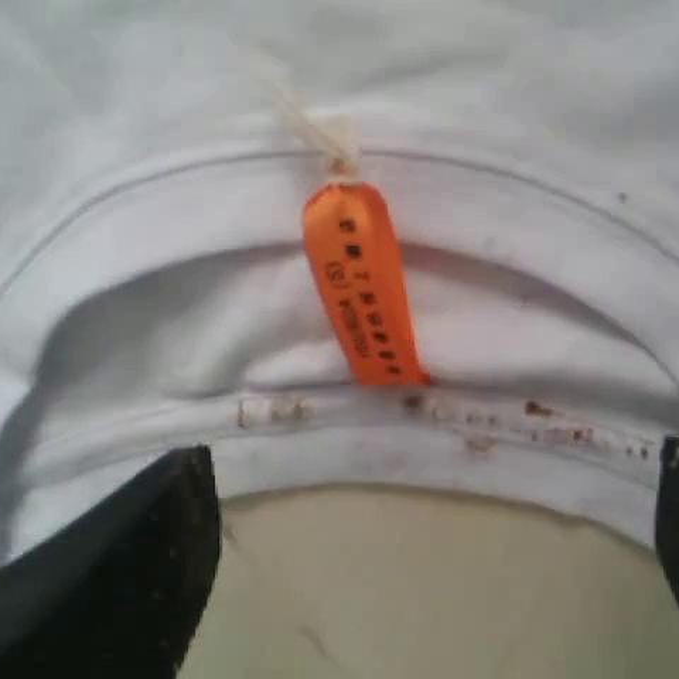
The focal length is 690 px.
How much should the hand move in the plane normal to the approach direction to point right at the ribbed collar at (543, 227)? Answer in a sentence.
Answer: Move the gripper 2.2 cm to the right and 3.7 cm up.
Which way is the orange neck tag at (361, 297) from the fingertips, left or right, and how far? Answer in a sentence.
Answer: I'd say 1.5 cm to the left.
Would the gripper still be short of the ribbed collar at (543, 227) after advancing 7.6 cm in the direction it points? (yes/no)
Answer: no
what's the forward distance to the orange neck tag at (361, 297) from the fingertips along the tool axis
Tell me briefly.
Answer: 2.8 cm in the pointing direction.
